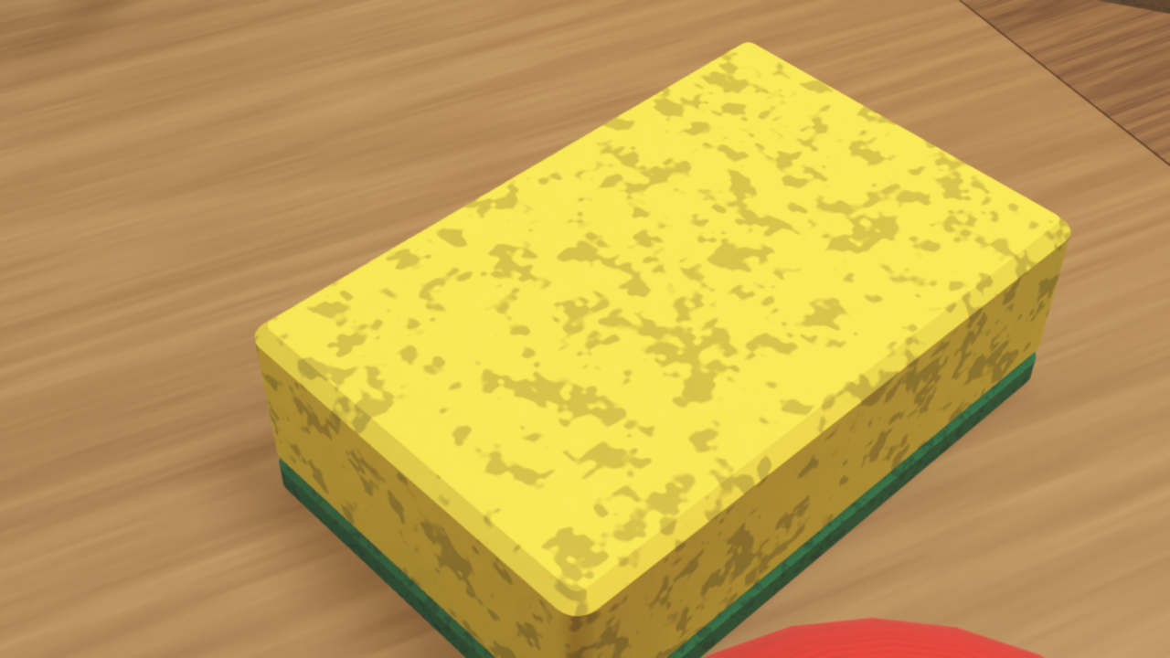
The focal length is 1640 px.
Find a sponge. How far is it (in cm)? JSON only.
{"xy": [659, 366], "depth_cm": 21.4}
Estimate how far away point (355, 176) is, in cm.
29.3
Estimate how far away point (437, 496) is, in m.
0.200
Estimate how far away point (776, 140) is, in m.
0.248
